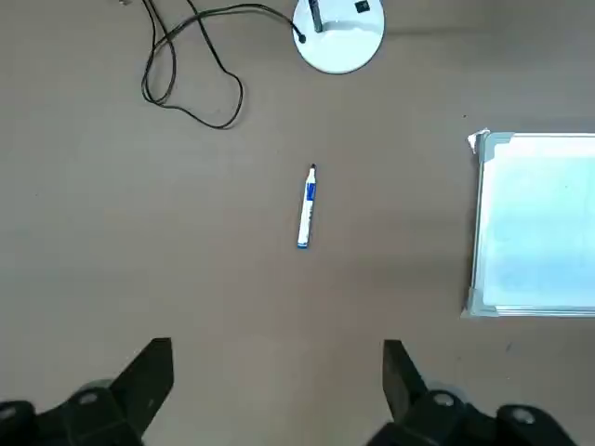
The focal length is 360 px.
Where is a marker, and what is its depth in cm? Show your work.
Location: (310, 181)
Edges: (302, 248), (312, 163)
Apparent size = sqrt((312 - 302)^2 + (248 - 163)^2) = 86 px
True size: about 13.8 cm
Depth = focal length * true size / apparent size = 360 * 13.8 / 86 = 57.8 cm
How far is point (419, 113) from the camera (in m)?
0.568
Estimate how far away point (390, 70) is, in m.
0.562
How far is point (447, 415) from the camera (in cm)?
8.9
